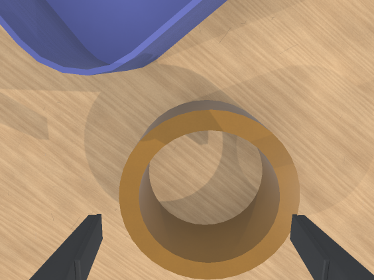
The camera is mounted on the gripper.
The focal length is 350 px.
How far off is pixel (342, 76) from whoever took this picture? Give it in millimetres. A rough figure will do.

Approximately 223 mm

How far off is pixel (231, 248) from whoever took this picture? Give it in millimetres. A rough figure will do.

Approximately 207 mm

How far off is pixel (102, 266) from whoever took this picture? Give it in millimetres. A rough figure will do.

Approximately 253 mm

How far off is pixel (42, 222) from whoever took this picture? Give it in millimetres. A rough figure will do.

Approximately 246 mm

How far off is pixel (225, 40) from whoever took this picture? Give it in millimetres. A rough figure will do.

Approximately 219 mm

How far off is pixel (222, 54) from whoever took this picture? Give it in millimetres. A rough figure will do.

Approximately 221 mm

